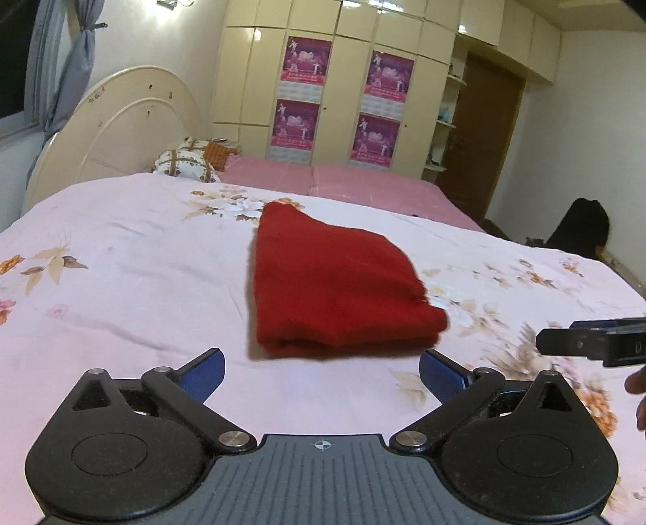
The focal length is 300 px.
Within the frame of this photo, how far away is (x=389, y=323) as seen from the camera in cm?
27.7

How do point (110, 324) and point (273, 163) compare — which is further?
point (273, 163)

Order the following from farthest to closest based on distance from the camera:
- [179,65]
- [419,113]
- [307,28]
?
[419,113], [307,28], [179,65]

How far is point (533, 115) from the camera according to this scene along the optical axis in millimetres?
2309

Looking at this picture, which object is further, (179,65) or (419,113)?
(419,113)

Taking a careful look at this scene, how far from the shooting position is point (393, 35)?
1827 millimetres

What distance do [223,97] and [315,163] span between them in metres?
1.041

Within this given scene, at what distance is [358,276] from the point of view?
32.2cm

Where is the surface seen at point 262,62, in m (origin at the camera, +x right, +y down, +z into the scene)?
(-0.514, -1.850, 1.984)

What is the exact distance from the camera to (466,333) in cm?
35.3

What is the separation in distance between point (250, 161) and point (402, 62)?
155.4 centimetres

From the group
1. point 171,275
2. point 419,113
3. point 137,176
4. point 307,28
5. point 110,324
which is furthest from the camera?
point 419,113

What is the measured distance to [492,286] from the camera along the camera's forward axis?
1.568ft

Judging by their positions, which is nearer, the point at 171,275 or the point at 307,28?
the point at 171,275

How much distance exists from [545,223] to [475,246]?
8.403ft

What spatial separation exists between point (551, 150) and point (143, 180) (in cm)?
328.6

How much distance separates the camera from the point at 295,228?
0.377 metres

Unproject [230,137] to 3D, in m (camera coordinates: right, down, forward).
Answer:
(-0.832, -1.305, 2.368)

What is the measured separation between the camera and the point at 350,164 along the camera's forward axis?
257.6cm

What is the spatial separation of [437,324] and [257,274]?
19.1 centimetres

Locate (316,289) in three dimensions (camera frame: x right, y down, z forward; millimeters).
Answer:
(-7, 5, 284)

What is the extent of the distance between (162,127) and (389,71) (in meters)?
1.854

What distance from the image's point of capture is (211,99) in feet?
6.874
